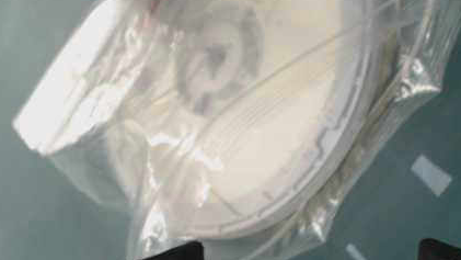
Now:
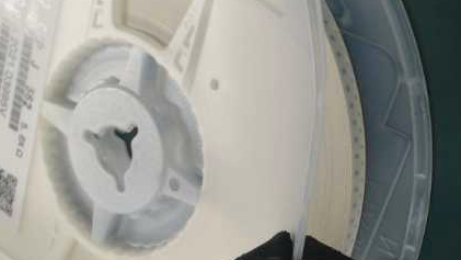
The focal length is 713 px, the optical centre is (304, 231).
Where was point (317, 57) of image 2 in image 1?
out of view
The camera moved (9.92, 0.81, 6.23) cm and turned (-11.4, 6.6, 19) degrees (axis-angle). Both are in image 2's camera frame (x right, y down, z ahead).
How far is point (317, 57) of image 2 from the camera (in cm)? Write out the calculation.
Same point in image 1: out of view, so can't triangulate
Depth ≈ 16.3 cm
